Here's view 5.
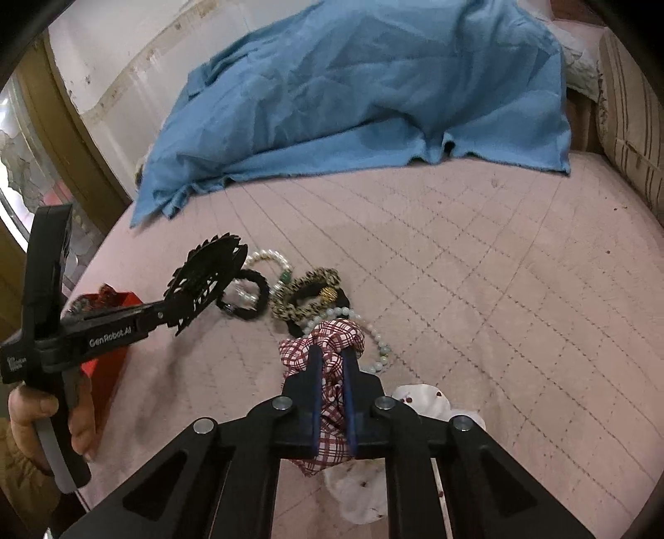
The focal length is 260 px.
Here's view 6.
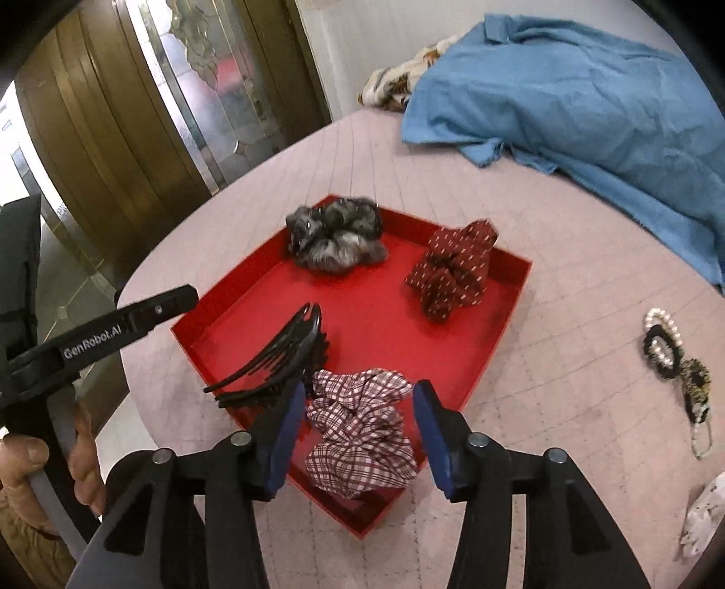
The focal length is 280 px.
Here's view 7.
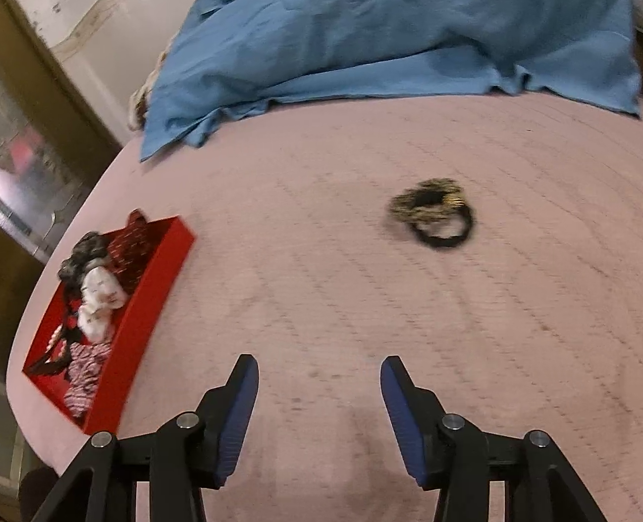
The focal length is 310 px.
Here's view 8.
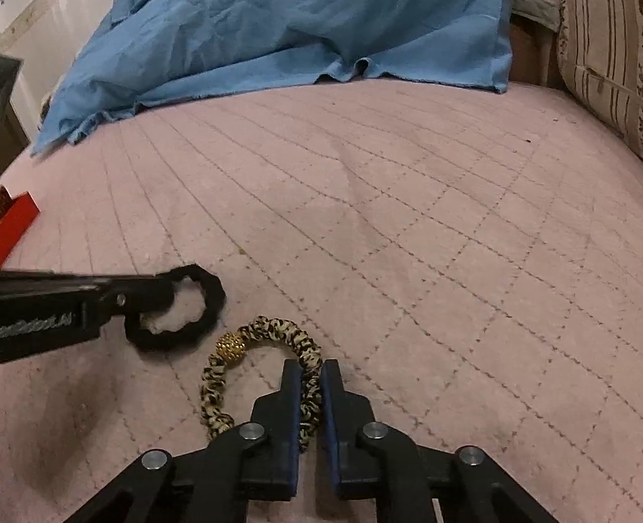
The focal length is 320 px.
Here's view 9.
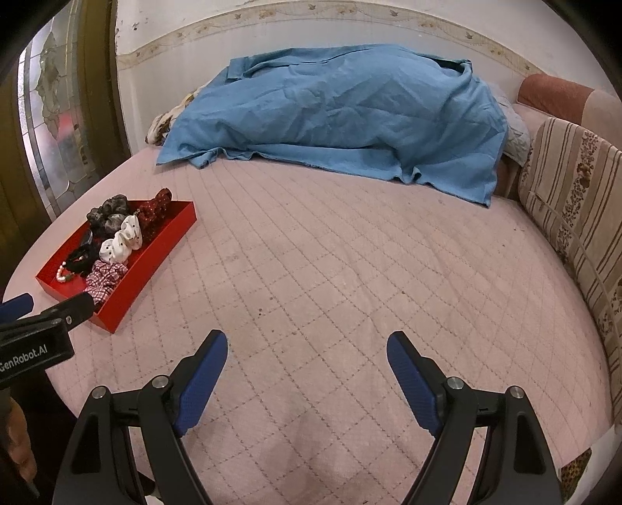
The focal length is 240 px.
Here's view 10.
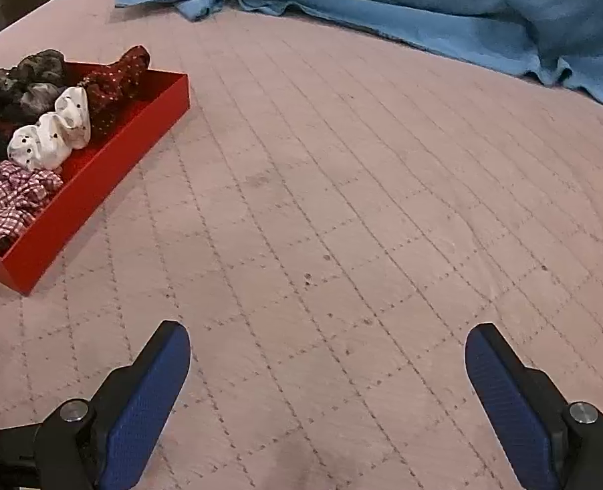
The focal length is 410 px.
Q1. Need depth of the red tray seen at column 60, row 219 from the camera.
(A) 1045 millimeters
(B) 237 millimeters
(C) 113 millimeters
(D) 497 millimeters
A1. B

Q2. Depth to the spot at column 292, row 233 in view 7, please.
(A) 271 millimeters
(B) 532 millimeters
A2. A

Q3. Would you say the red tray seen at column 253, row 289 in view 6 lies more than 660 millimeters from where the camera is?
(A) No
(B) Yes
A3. A

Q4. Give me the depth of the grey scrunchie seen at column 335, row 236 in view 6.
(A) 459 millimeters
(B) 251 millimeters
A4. B

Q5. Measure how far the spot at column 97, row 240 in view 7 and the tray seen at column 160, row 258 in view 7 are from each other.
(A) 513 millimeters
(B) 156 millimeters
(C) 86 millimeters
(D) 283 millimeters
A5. B

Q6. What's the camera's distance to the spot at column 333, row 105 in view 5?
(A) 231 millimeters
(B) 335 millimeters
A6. B

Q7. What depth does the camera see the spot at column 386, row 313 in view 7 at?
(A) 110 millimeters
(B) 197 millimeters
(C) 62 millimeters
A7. B

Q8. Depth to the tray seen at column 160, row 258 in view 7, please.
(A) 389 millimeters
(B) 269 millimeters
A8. B

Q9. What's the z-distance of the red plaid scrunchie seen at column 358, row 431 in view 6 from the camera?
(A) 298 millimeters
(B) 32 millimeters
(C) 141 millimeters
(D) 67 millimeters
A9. C

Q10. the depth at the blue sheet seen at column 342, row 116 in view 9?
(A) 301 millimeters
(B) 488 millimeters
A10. B

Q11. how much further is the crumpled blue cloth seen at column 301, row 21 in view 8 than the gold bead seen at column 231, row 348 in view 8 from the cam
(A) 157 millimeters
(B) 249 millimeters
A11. B

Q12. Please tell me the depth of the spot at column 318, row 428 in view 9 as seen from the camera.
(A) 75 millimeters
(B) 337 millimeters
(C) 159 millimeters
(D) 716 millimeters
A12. C

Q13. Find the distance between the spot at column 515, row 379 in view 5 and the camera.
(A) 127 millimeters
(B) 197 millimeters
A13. A

